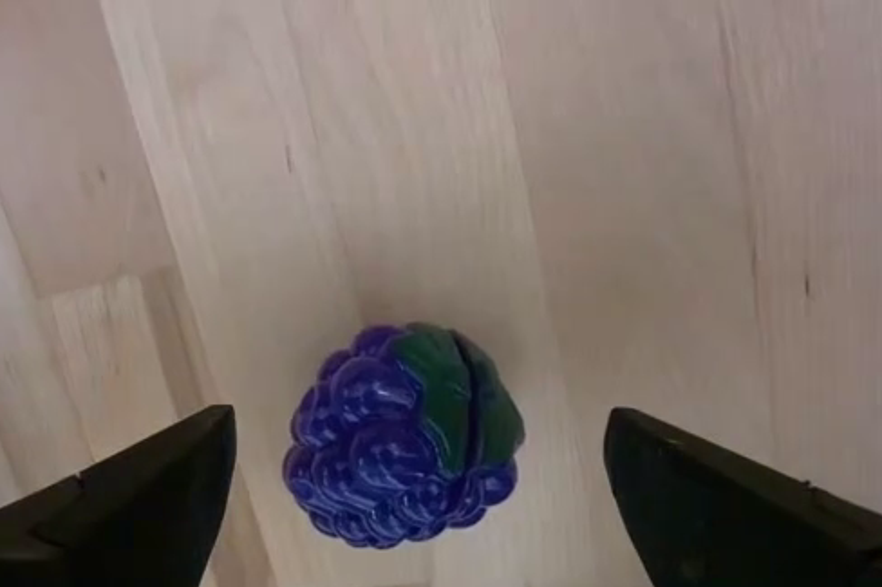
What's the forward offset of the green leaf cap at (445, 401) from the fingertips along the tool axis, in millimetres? 6 mm
